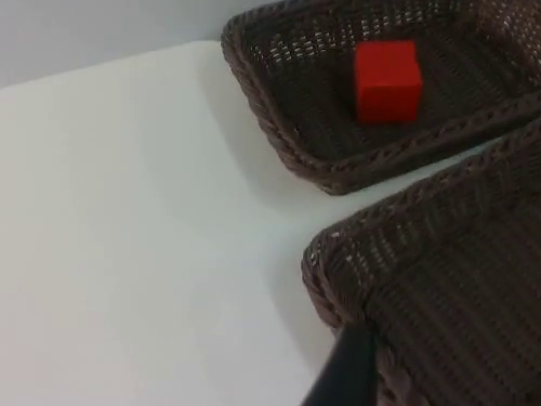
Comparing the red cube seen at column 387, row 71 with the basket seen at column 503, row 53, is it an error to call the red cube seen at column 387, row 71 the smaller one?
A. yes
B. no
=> B
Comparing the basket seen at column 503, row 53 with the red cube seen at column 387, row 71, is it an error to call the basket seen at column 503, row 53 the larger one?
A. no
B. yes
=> A
